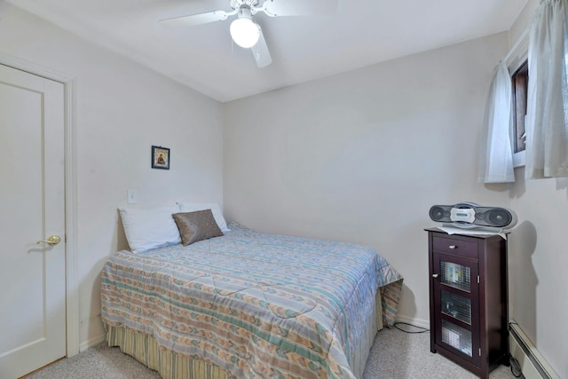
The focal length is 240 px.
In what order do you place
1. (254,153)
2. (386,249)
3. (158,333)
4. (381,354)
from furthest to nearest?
(254,153), (386,249), (381,354), (158,333)

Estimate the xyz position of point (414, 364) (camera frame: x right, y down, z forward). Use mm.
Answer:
(929, 1240, 1699)

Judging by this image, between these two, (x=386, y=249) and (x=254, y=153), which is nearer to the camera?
(x=386, y=249)

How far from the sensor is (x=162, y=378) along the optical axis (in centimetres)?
154

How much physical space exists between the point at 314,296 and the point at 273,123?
230 centimetres

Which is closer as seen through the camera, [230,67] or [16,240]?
[16,240]

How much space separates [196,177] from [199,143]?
431 mm

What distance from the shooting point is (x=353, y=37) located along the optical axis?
2.00 meters

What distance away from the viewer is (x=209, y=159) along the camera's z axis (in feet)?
10.4

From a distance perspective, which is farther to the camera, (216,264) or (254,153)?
(254,153)

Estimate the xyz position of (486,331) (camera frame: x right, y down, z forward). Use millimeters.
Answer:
(1296, 908, 1531)

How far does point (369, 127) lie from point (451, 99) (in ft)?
2.30

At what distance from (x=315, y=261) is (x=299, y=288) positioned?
0.49m

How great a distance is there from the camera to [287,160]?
289cm

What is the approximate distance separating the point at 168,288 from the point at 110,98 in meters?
1.77

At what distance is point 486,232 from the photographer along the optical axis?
1648 mm

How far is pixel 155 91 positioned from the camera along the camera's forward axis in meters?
2.51

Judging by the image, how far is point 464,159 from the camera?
2.05 metres

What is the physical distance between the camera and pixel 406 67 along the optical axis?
2.28 m

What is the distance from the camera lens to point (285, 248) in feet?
7.02

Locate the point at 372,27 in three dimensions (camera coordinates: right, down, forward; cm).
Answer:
(70, -127, 189)

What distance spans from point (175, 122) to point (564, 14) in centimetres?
299

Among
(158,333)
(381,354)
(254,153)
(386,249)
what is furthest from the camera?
(254,153)
